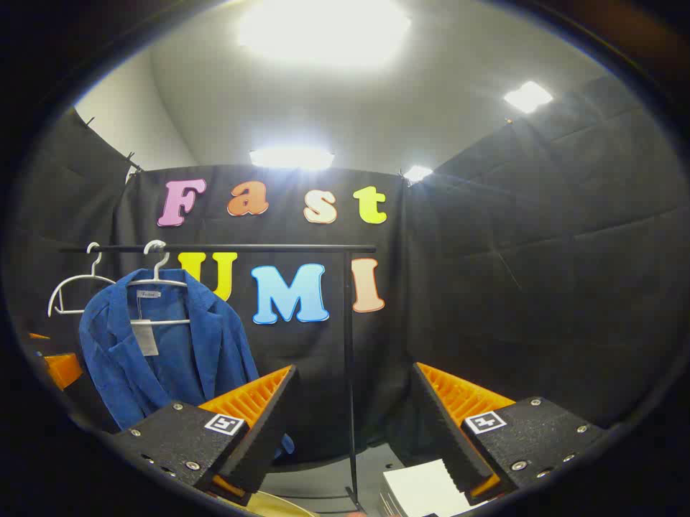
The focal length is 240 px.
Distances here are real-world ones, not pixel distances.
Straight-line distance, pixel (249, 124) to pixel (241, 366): 259 centimetres.
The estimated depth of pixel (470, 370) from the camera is 60 centimetres.
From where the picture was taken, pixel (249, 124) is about 196 centimetres away.
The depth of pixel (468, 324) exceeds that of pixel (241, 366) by 22 centimetres.
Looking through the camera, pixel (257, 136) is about 219 centimetres away.
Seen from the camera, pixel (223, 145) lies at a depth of 227 centimetres.
